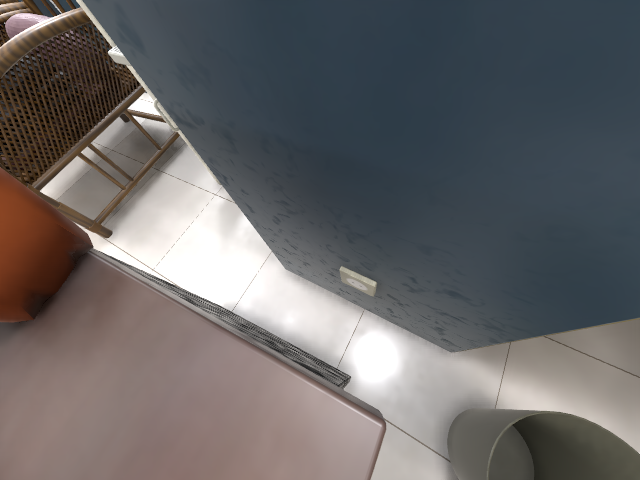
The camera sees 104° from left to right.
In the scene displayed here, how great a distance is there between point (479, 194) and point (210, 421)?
228 millimetres

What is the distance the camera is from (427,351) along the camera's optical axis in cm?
72.6

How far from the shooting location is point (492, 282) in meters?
0.304

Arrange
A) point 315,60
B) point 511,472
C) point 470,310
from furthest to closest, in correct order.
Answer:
point 511,472 > point 470,310 > point 315,60

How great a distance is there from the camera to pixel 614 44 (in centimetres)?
10.5

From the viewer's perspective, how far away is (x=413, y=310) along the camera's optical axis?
0.556 m

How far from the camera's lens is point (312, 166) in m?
0.288

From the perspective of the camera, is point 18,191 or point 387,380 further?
point 387,380

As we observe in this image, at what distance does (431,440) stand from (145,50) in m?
0.927

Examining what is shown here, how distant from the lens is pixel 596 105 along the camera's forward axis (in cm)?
12.4

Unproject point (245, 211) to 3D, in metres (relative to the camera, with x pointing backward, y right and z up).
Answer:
(-0.561, -0.167, 0.064)

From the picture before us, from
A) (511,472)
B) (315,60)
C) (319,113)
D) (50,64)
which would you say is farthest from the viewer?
(50,64)

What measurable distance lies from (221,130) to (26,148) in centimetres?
97.4

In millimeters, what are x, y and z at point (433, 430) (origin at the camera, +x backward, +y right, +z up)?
(-643, 292, -491)

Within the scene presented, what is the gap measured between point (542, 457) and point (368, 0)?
0.889 meters

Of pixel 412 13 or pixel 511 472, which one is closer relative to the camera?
pixel 412 13

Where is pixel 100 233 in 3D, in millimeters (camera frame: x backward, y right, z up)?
(-1068, -938, 28)

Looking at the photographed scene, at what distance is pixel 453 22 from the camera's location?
0.125 m

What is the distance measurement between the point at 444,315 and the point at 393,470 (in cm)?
45.0

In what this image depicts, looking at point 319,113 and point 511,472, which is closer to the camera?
point 319,113

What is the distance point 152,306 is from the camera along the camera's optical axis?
101mm

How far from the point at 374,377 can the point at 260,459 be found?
2.437ft

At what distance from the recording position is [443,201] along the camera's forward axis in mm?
231
